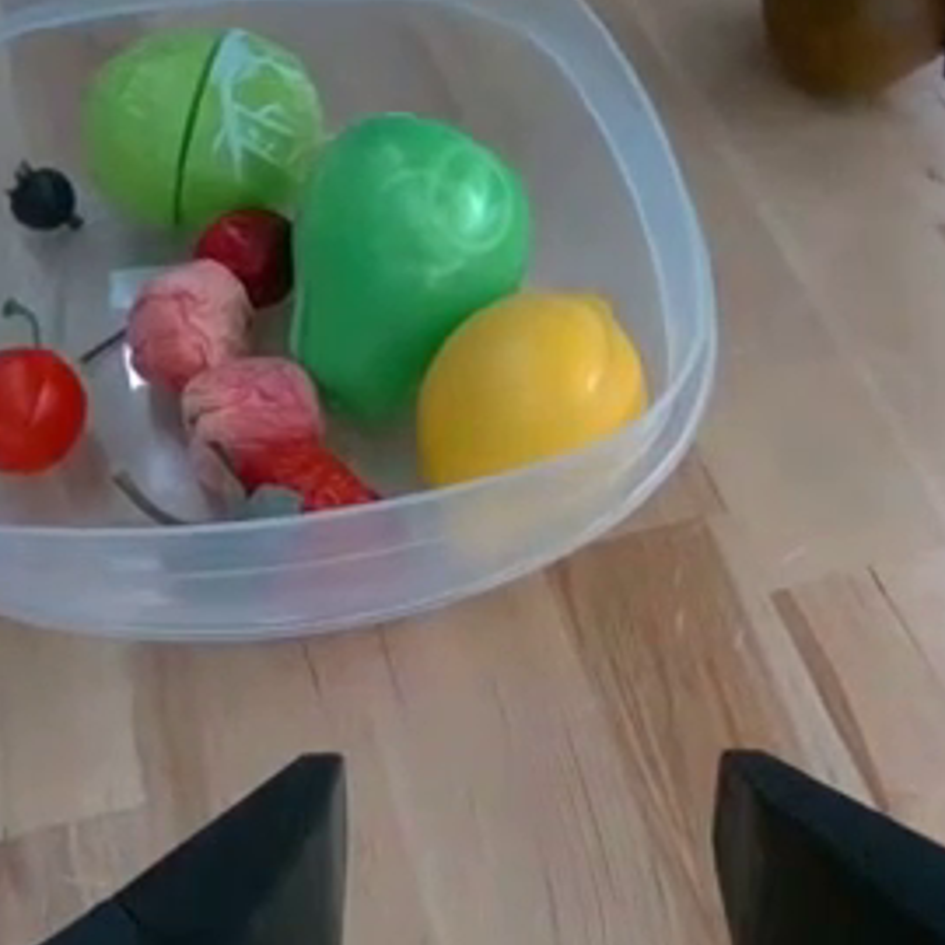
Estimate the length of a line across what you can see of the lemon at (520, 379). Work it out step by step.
Physical size ≈ 4.5 cm
Edge pixels: (414, 415), (633, 342)
Size in pixels = √((633 − 414)² + (415 − 342)²) = 231 px
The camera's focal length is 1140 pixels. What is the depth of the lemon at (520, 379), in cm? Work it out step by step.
Depth = focal length × physical size / size in pixels = 1140 × 4.5 / 231 = 22.2 cm
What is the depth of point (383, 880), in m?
0.205
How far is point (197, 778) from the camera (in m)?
0.213
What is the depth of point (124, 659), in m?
0.225
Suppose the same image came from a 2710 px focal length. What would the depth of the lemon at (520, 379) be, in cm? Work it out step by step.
Depth = focal length × physical size / size in pixels = 2710 × 4.5 / 231 = 52.8 cm
